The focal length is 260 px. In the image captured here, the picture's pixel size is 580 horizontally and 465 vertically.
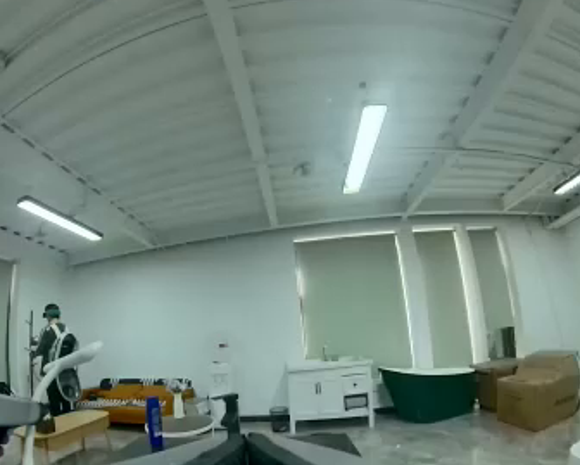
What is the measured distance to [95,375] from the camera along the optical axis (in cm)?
304.8

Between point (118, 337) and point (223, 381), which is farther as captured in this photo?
point (118, 337)

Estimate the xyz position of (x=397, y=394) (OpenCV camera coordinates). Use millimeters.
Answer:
(1359, 1830, 2643)

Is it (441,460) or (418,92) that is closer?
(441,460)

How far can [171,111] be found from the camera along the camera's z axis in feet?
6.517

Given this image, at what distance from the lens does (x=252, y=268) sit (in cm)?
378.9

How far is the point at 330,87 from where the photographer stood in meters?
2.067

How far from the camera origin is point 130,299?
11.710 ft

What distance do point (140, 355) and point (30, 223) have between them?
102.26 inches

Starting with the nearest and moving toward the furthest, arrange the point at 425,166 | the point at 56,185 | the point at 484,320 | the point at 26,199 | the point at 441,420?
the point at 26,199
the point at 56,185
the point at 441,420
the point at 425,166
the point at 484,320

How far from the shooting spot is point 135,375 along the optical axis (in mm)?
3091

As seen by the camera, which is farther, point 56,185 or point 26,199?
point 56,185

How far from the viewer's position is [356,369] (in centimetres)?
273.1

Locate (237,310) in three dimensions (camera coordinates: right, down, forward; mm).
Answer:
(-739, 1086, 3534)

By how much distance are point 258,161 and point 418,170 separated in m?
2.002

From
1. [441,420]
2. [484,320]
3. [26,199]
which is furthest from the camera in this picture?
[484,320]

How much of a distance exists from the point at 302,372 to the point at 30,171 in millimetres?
3578

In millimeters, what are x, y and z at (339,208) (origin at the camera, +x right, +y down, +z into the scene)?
(697, -352, 3837)

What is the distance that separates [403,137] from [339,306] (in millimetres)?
2263

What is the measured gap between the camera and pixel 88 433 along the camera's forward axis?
4.767 feet

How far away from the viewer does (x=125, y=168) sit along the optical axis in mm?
2430

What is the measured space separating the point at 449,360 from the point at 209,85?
14.291ft

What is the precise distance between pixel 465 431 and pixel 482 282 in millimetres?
2450
